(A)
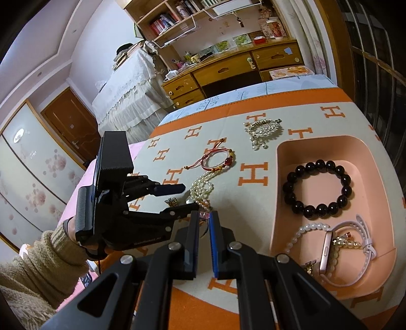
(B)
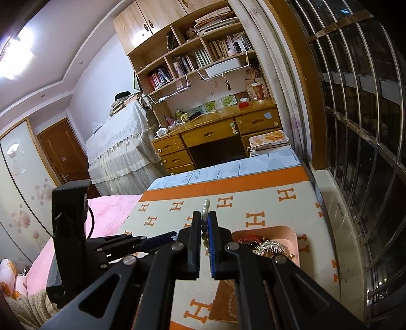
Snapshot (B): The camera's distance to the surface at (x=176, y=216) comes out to forty-seven centimetres.
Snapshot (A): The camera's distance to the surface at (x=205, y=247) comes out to nineteen centimetres.
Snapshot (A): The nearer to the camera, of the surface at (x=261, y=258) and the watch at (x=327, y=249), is the surface at (x=261, y=258).
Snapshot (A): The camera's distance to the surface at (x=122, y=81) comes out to one hundred thirty-four centimetres.
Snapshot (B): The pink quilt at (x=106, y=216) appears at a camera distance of ninety-five centimetres.
